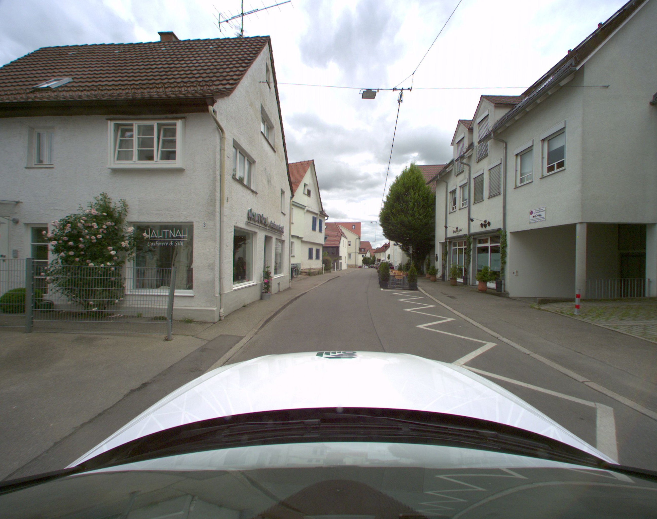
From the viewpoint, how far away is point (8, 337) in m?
4.14

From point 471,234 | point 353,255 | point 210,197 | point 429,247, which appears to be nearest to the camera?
point 210,197

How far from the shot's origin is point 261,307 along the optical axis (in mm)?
7291

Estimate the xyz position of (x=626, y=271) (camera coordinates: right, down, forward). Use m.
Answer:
(13.60, 0.60, 11.38)

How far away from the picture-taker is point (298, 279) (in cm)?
1816

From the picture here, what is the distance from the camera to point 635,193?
817cm

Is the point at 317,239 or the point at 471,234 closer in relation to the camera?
the point at 471,234

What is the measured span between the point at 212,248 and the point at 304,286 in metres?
8.79

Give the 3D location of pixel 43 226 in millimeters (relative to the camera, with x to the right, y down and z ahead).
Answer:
(-7147, -767, 6077)

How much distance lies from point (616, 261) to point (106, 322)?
19071mm

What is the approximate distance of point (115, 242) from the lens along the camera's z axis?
5.74 m

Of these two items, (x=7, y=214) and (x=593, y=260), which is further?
(x=593, y=260)

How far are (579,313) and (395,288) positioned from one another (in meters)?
7.98

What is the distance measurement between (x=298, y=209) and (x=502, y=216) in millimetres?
14439

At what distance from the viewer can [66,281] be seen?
5.23 meters

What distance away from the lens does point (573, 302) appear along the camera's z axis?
310 inches

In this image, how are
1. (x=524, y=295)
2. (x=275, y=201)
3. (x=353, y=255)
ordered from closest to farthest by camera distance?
(x=275, y=201), (x=524, y=295), (x=353, y=255)

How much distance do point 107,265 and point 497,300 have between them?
1205 cm

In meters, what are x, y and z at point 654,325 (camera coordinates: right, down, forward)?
(7.00, 1.45, 5.36)

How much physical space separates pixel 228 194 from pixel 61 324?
4.23 metres

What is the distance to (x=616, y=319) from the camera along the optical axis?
19.5ft

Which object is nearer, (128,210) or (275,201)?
(128,210)

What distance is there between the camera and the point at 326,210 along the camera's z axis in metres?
26.5
